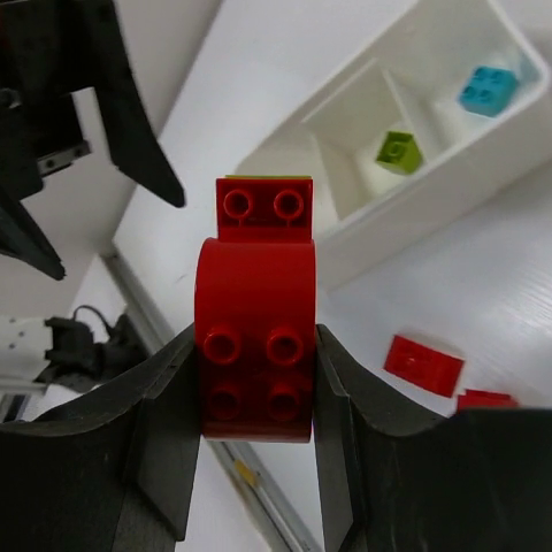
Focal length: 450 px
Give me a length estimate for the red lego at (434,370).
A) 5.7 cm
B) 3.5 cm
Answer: A) 5.7 cm
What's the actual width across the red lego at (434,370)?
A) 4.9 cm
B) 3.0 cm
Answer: B) 3.0 cm
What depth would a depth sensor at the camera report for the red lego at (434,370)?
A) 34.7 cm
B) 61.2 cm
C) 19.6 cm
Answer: A) 34.7 cm
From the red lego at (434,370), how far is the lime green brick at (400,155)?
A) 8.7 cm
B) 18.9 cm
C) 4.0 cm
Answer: B) 18.9 cm
